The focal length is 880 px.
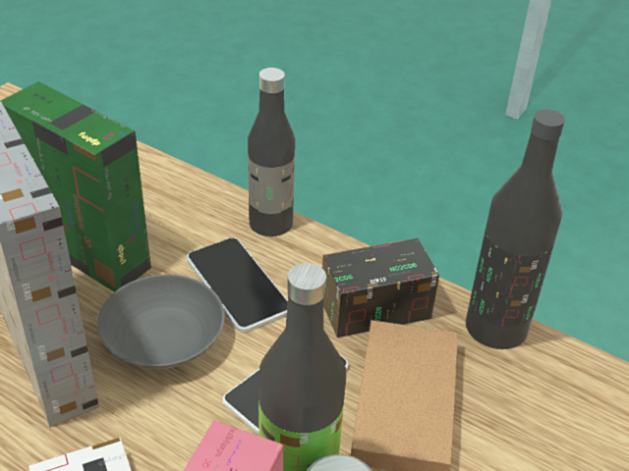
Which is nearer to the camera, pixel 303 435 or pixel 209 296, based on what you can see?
pixel 303 435

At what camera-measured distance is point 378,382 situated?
95.7cm

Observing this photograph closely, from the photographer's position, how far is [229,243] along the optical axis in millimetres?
1149

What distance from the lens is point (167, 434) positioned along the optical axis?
0.930 metres

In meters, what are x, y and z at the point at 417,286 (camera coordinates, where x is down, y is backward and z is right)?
(0.059, -1.023, 0.119)

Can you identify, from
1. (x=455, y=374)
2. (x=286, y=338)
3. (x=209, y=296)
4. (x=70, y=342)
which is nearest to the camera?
(x=286, y=338)

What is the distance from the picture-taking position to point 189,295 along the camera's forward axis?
41.67 inches

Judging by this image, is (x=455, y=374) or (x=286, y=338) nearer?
(x=286, y=338)

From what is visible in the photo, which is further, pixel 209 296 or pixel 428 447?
pixel 209 296

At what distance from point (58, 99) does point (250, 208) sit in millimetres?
284

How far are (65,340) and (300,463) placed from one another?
0.873ft

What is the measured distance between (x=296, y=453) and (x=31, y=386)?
356 mm

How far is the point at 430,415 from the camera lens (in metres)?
0.926

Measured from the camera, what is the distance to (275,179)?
1111 mm

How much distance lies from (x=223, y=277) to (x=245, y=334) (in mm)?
93

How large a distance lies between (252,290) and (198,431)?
0.210 m

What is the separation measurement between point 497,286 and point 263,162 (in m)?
0.326

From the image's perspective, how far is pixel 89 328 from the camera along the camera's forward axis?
103.9cm

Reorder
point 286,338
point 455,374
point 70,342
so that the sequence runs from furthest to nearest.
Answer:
point 455,374, point 70,342, point 286,338

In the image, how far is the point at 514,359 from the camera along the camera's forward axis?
1.027m

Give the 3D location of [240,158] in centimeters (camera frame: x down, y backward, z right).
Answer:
(-25.3, -288.1, -24.3)

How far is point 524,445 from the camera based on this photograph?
936 mm

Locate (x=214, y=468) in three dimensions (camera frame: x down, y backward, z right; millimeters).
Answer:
(188, -708, -80)
